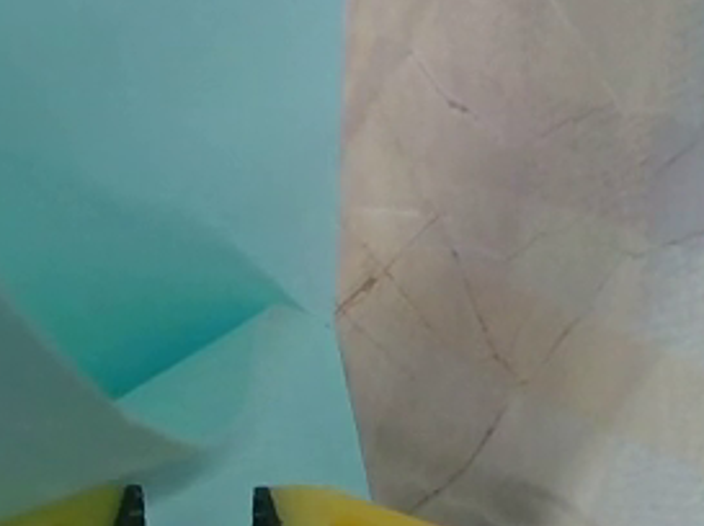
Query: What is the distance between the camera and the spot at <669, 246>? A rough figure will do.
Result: Depth: 0.21 m.
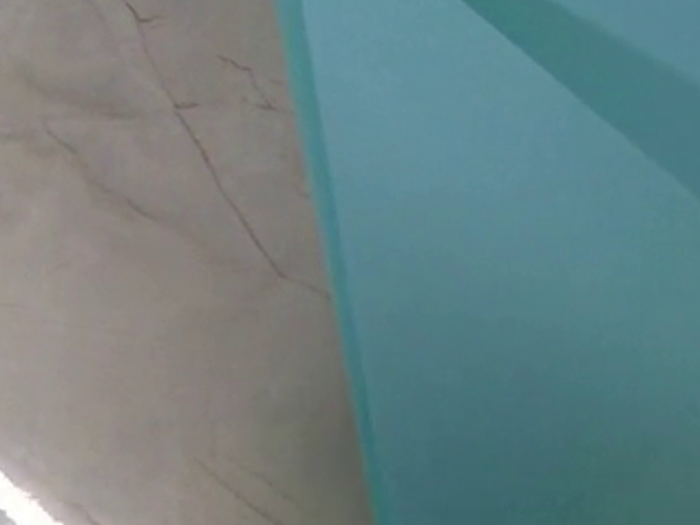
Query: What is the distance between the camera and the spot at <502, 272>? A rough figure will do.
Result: Depth: 0.13 m.
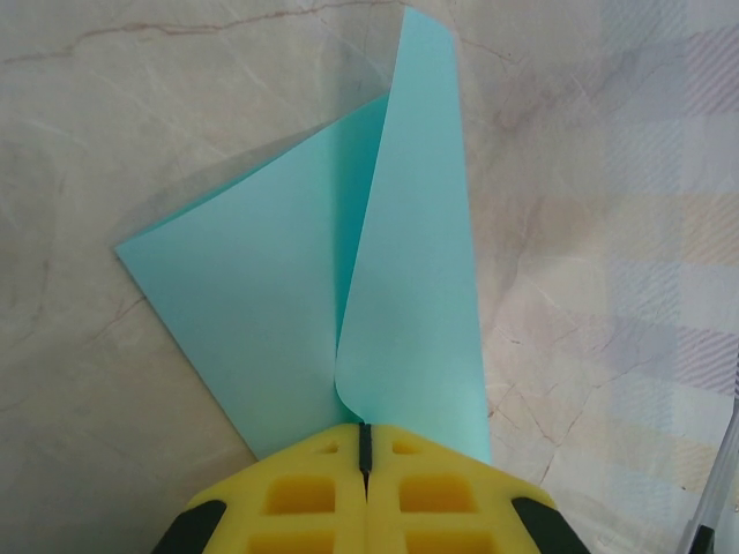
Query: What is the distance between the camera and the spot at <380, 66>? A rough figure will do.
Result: Depth: 0.09 m.
